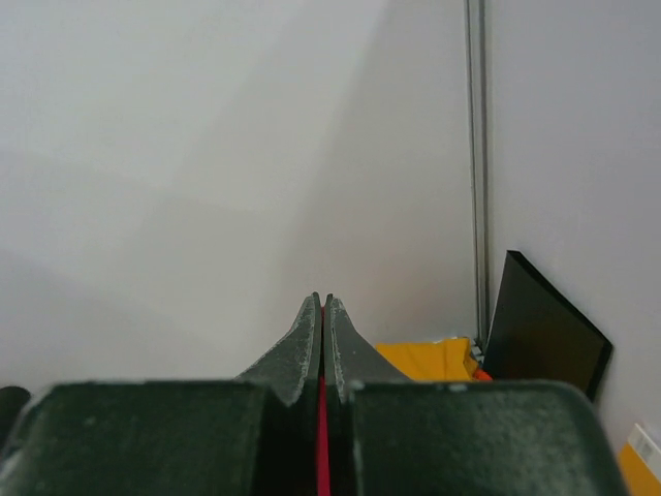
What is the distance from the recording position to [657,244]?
40.5 centimetres

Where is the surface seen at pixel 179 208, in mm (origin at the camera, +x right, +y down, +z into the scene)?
(-265, -72, 714)

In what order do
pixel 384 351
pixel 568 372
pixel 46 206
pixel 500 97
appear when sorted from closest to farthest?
1. pixel 568 372
2. pixel 500 97
3. pixel 46 206
4. pixel 384 351

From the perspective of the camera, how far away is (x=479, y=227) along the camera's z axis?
0.790 m

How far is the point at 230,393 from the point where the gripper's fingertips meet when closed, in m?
0.116

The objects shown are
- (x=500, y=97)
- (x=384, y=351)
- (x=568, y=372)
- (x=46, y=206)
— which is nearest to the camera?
(x=568, y=372)

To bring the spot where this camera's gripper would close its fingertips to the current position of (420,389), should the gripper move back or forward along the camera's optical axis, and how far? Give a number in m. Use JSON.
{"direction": "back", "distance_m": 0.115}

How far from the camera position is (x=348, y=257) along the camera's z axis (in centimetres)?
80.7

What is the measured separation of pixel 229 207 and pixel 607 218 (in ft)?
1.860

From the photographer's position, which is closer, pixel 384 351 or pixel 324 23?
pixel 324 23

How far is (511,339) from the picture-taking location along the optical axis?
719mm

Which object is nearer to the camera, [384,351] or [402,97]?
[402,97]

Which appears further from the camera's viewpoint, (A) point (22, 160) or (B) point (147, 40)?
(A) point (22, 160)

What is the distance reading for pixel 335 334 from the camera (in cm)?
10.5

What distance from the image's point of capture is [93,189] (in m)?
0.680

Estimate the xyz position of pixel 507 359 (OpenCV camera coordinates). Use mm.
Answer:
(331, 203, 741)

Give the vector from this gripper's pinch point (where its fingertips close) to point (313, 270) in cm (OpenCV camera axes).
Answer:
(-2.8, 2.2, 66.2)

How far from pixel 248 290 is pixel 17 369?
527 millimetres

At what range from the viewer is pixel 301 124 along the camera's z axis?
2.192ft

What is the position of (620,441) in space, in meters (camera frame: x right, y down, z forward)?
(0.383, 0.253, 0.524)

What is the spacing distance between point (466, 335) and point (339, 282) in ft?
1.165

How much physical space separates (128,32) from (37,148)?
24.0 centimetres

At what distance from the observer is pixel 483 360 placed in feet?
2.739

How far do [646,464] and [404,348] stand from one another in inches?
16.11

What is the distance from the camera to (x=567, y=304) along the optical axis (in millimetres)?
572

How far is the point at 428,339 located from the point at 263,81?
66.1 cm

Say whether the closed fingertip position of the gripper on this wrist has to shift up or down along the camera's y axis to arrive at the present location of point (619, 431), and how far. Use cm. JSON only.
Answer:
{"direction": "down", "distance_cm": 21.7}
